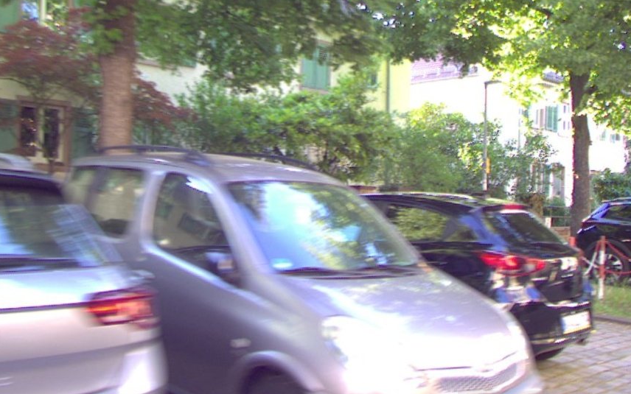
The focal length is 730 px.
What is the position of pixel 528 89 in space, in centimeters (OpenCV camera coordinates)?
(642, -316, 2317)

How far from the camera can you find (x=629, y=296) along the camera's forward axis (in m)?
11.0

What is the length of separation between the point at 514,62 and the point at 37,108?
14.3 meters

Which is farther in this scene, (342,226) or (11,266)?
(342,226)

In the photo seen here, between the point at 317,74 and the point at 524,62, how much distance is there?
629cm

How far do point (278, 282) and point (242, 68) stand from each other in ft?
32.9

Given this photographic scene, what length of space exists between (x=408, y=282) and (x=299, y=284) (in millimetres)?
693

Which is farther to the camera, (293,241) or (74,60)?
(74,60)

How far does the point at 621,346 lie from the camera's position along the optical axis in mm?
7757

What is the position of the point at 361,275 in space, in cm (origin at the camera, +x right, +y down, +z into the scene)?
(24, 41, 402)

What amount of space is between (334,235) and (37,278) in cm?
244

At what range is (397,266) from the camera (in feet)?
14.4

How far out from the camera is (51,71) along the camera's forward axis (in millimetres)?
13260

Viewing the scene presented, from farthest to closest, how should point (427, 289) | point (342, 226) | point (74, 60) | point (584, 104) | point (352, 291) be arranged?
point (584, 104) > point (74, 60) > point (342, 226) > point (427, 289) > point (352, 291)

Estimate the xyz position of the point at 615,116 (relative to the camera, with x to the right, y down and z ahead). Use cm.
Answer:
(700, -181, 1803)

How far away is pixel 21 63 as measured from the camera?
12574 mm

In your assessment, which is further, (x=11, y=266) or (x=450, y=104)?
(x=450, y=104)

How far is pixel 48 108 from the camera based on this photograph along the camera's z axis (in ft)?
51.5

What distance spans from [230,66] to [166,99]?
2.09 m

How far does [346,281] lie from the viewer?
3807 mm

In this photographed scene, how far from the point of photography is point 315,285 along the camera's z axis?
3697mm

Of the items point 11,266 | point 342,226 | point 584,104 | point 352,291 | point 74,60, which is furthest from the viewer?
point 584,104

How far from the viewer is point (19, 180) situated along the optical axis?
2.78 metres
